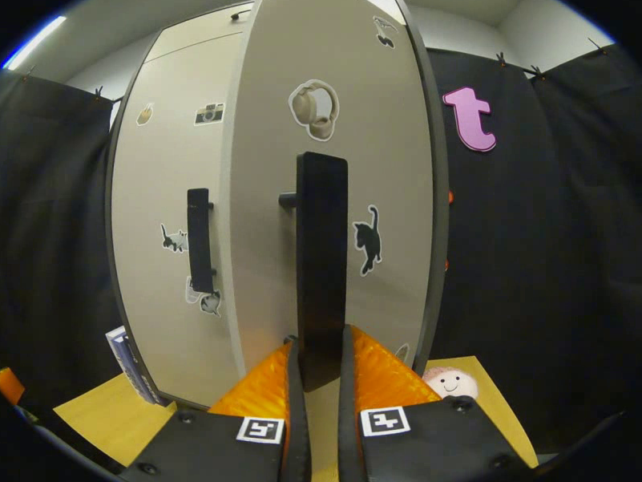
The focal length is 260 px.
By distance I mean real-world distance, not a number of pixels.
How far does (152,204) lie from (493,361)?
2.280 ft

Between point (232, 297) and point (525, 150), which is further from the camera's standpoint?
point (525, 150)

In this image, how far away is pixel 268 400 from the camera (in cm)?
7.5

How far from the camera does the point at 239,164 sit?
98 millimetres

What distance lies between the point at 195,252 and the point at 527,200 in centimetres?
57.5

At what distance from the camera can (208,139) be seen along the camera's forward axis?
15.4cm

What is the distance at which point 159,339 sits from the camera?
19.8 cm

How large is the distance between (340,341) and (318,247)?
53 millimetres

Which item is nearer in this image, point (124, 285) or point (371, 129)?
point (371, 129)

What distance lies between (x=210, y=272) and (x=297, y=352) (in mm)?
89

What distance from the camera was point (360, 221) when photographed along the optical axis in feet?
0.47

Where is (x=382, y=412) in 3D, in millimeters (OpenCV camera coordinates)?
(19, 60, 61)

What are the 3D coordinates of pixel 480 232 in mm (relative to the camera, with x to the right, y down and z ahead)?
(301, -16, 418)

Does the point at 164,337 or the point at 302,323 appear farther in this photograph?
the point at 164,337

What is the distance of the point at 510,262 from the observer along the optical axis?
0.42 metres

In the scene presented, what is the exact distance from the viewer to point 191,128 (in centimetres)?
15.6

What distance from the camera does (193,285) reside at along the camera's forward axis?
161 millimetres
